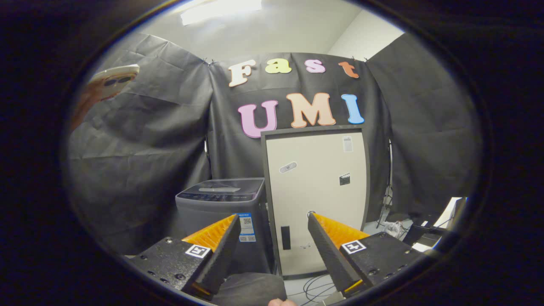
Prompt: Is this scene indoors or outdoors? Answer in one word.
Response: Indoors

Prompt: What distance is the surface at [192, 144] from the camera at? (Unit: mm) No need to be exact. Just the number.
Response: 809

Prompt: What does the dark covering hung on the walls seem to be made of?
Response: It seems to be made of fabric.

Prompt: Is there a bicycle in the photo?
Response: No, there is no bicycle in view.

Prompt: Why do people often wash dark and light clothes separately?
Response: They do it so that dye from the dark clothes doesn't stain the light ones.

